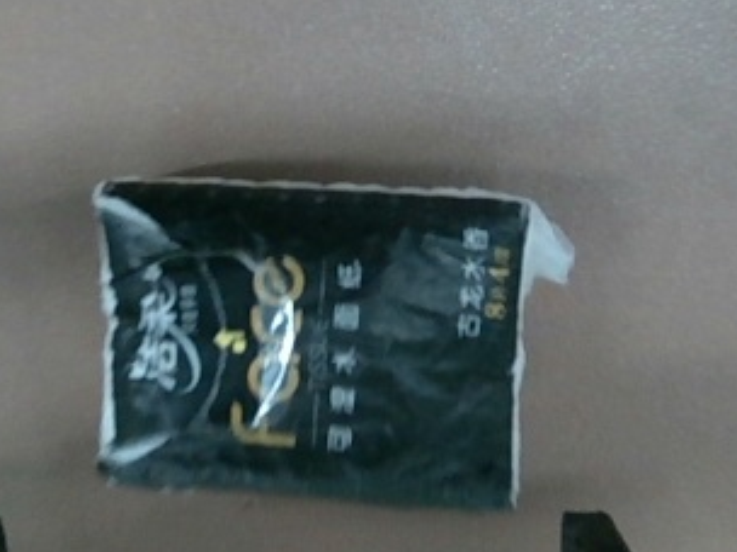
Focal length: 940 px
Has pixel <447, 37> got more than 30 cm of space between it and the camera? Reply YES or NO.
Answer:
NO
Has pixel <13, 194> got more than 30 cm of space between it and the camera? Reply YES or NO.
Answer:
NO
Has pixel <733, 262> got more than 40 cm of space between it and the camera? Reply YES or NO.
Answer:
NO
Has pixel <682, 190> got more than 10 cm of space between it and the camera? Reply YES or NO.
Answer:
YES
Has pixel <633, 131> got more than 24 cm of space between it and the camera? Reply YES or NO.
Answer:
NO
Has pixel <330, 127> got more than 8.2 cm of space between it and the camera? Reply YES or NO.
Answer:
YES
